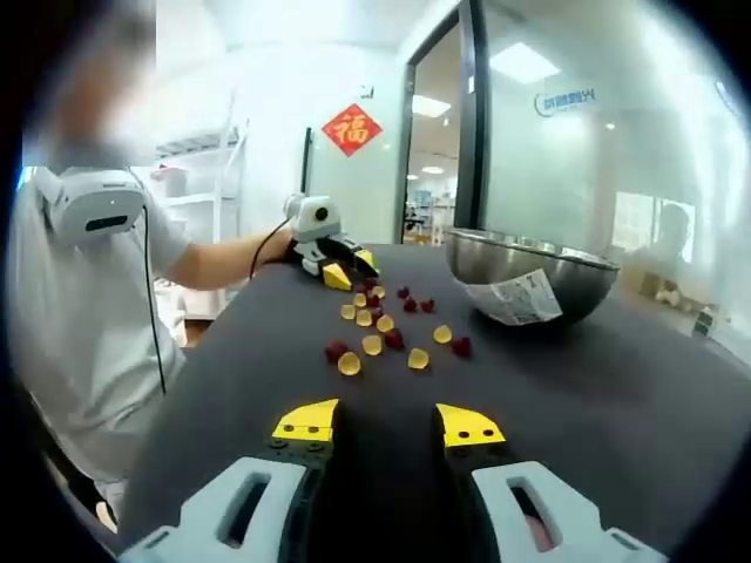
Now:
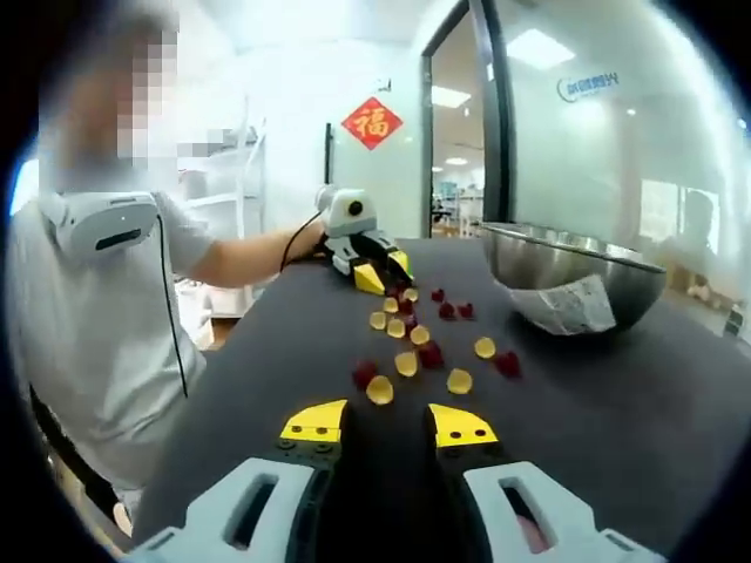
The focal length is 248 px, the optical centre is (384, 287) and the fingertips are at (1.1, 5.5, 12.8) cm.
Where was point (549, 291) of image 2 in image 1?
[500, 285]
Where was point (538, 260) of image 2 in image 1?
[493, 260]
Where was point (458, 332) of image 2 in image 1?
[420, 323]
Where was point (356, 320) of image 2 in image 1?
[327, 313]
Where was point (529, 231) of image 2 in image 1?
[490, 235]
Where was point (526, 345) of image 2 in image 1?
[482, 334]
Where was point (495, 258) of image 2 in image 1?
[455, 259]
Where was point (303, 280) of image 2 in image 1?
[275, 280]
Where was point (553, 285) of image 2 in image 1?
[504, 280]
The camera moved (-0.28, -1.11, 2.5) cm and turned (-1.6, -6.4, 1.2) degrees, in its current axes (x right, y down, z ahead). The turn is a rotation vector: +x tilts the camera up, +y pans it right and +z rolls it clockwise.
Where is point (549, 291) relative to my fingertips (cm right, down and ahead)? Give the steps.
In image 1: (500, 285)
Lens distortion: too large to triangulate
Estimated depth: about 14.0 cm
Right of the camera: about 11.1 cm
Down from the camera: about 0.3 cm
Offset = (right, down, depth) - fingertips = (11.1, 0.3, 14.0) - (1.1, 5.5, 12.8) = (10.0, -5.2, 1.2) cm
Would closing now pinch that exact spot? no
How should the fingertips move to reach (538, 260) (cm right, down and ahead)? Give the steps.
In image 1: (493, 260)
Lens distortion: too large to triangulate
Estimated depth: about 14.4 cm
Right of the camera: about 10.4 cm
Down from the camera: about -1.8 cm
Offset = (right, down, depth) - fingertips = (10.4, -1.8, 14.4) - (1.1, 5.5, 12.8) = (9.3, -7.3, 1.6) cm
Would closing now pinch that exact spot? no
